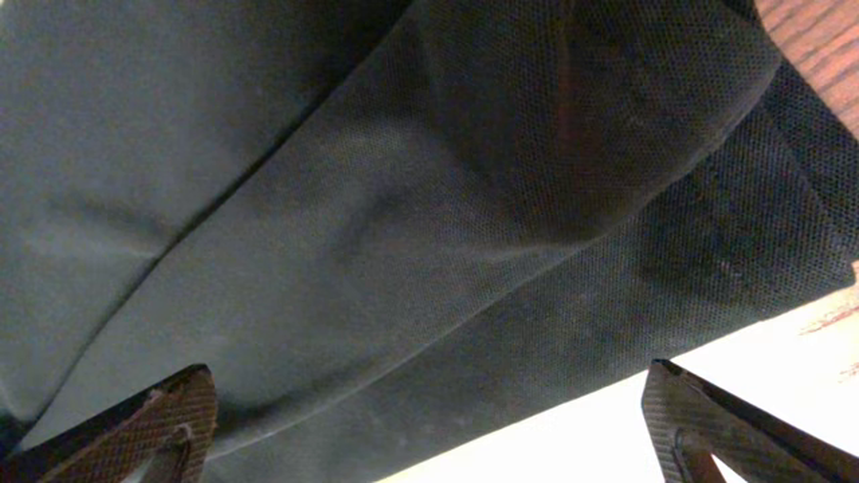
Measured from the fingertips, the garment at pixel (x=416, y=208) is 6.2 cm away.
